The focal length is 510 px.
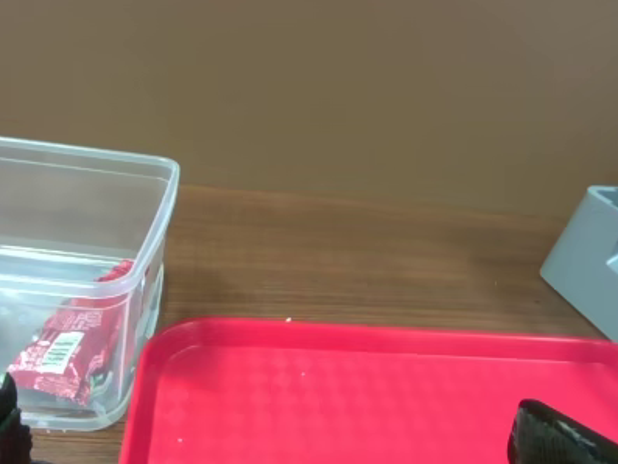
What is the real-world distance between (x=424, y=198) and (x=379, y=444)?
16.05 inches

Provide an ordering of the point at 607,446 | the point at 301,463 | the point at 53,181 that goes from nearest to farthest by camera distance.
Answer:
the point at 607,446 < the point at 301,463 < the point at 53,181

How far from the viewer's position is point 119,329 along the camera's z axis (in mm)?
251

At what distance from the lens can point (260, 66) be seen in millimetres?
549

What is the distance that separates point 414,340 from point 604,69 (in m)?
0.440

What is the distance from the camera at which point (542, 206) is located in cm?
69.8

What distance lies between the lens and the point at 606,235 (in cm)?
48.1

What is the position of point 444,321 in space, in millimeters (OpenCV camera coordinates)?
(115, 77, 440)

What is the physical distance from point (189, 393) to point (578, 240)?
1.312 feet

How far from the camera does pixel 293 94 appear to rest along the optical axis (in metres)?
0.571

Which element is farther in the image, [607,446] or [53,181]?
[53,181]

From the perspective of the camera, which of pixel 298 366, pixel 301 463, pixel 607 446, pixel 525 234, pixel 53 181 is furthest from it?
pixel 525 234

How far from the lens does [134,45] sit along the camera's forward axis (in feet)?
1.698

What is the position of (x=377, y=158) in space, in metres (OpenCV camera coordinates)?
(0.082, -0.089, 0.625)

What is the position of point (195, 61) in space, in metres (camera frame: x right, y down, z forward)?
(-0.122, -0.181, 0.535)

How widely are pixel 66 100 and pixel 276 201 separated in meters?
0.256

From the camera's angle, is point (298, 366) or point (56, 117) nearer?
point (298, 366)

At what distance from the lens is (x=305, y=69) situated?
1.836ft

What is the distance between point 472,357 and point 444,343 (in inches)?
1.02

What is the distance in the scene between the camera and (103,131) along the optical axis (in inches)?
21.77

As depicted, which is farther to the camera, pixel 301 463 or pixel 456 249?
pixel 456 249

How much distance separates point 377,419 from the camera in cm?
32.6

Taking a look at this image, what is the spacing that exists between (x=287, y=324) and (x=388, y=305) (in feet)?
0.367
